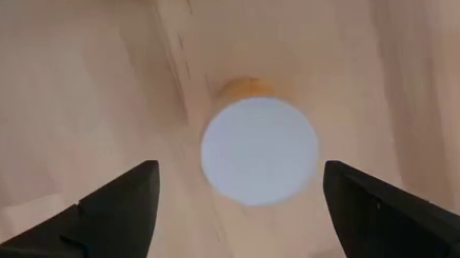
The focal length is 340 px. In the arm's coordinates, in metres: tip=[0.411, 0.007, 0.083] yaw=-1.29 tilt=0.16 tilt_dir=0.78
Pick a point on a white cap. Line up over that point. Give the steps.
White cap: at (259, 139)
Going straight down, the gripper lands at: (245, 150)
Error right in the image ≈ 0.005 m
Error up in the image ≈ 0.004 m
Image right, in the arm's axes = (cos(yaw), sin(yaw)) = (cos(-1.29), sin(-1.29)) = (0.277, -0.961)
Image up, in the arm's axes = (-sin(yaw), cos(yaw)) = (0.961, 0.277)
Move = error right × image right + error up × image up = 0.005 × (0.277, -0.961) + 0.004 × (0.961, 0.277) = (0.005, -0.004) m
Goal = tip + move = (0.411, 0.007) + (0.005, -0.004) = (0.416, 0.003) m
Distance to move = √(0.005² + (-0.004)²) = 0.006 m
Already lined up (within 0.02 m)? 0.006 < 0.02, so yes
